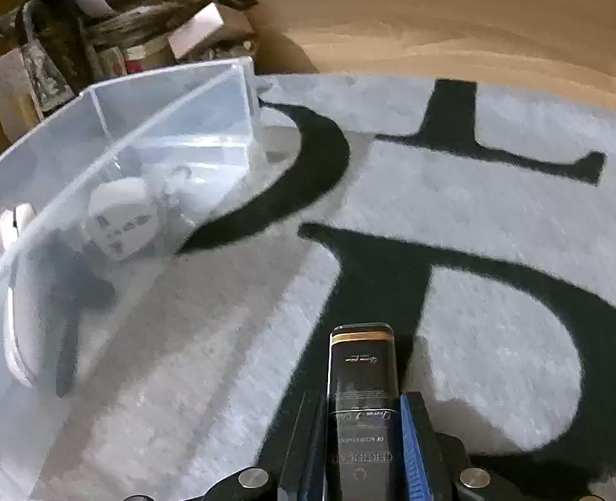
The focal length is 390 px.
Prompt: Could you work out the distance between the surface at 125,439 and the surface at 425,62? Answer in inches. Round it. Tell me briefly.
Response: Just about 17 inches.

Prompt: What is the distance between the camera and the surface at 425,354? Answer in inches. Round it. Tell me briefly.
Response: Maybe 5 inches.

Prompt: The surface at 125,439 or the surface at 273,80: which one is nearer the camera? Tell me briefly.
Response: The surface at 125,439 sits closer.

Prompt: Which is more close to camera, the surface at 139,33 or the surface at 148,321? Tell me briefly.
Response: the surface at 148,321

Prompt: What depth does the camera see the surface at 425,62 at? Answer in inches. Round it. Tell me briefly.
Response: 15 inches from the camera.

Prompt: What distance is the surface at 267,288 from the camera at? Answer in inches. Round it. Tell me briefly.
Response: It's roughly 7 inches from the lens.

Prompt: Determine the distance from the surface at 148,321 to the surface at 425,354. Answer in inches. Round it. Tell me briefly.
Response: Roughly 5 inches.

